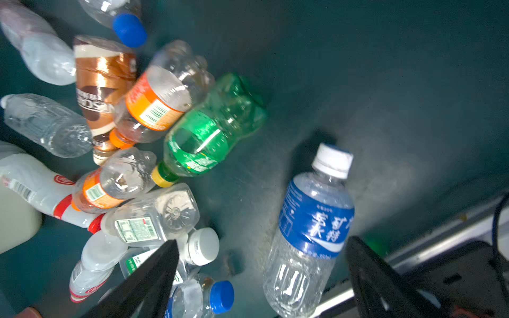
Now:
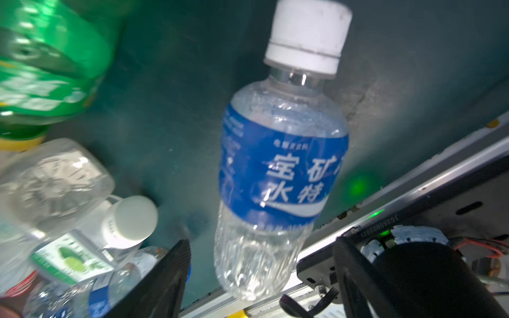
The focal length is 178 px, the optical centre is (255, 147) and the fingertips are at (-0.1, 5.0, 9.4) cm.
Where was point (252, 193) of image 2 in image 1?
[302, 230]
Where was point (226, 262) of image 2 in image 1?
[274, 281]
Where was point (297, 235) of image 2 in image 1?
[324, 265]
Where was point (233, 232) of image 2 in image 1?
[286, 255]
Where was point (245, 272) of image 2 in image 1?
[288, 289]
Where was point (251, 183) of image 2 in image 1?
[303, 225]
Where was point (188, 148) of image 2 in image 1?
[252, 201]
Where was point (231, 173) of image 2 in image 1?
[291, 218]
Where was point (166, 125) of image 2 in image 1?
[243, 184]
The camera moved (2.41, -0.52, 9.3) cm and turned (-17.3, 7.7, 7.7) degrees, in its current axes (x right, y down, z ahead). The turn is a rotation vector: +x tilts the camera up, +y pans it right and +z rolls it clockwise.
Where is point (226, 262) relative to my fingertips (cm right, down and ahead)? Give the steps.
Match in image 1: (274, 281)
Lens distortion: small, but non-square pixels can throw off triangulation
Depth ≈ 10.6 cm
Right of the camera ≈ -1.7 cm
Down from the camera ≈ 6.4 cm
From the fingertips = (right, down, depth) − fingertips = (-1.7, 6.4, 10.6) − (-0.1, 5.0, 9.4) = (-1.6, 1.4, 1.2) cm
Between the fingers? maybe
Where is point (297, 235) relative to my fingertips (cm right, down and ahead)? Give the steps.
Match in image 1: (324, 265)
Lens distortion: small, but non-square pixels can throw off triangulation
Depth ≈ 9.5 cm
Right of the camera ≈ 2.2 cm
Down from the camera ≈ 4.4 cm
From the fingertips = (right, down, depth) − fingertips = (2.2, 4.4, 9.5) − (-0.1, 5.0, 9.4) = (2.3, -0.6, 0.1) cm
Between the fingers? maybe
